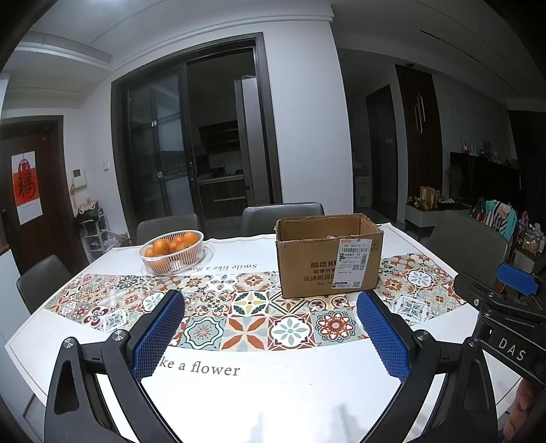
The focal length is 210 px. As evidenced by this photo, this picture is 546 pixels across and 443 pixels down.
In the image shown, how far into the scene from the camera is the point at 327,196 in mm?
1620

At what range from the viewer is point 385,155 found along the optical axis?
110.71 inches

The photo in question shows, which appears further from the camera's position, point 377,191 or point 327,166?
point 377,191

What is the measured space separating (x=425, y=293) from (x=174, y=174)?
1933 millimetres

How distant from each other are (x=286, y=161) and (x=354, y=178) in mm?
2372

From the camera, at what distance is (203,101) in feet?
10.103

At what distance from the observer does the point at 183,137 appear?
5.142 feet

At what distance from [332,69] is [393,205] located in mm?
2235

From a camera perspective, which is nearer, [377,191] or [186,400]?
[186,400]

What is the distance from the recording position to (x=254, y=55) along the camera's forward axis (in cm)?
125.7

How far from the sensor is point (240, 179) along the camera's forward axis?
343.9 centimetres

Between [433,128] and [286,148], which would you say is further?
[433,128]

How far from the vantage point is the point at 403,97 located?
1843 mm

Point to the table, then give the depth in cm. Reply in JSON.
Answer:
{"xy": [273, 391], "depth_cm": 25.3}

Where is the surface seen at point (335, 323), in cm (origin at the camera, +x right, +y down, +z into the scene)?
(12.9, 18.3, 37.8)

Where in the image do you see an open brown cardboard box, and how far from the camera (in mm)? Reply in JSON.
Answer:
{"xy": [327, 254], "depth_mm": 421}

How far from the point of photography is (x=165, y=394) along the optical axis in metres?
0.236

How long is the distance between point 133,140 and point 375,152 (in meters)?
3.512

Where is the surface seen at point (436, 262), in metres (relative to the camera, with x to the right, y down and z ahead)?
(0.511, 0.095, 0.492)
